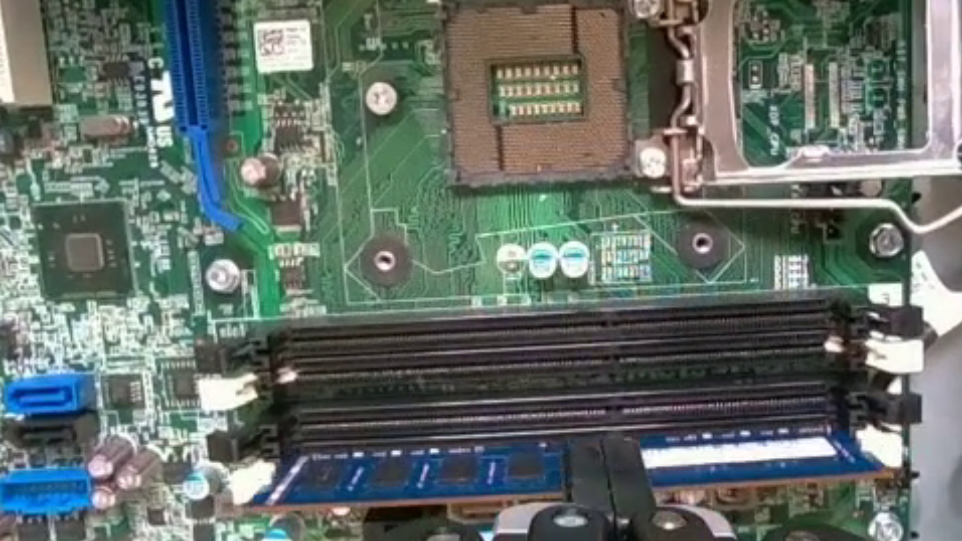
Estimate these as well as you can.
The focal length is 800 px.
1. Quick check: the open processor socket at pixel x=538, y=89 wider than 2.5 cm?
yes
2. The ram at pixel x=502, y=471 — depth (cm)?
17.5 cm
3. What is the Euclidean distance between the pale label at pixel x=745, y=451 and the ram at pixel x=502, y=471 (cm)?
5.4 cm
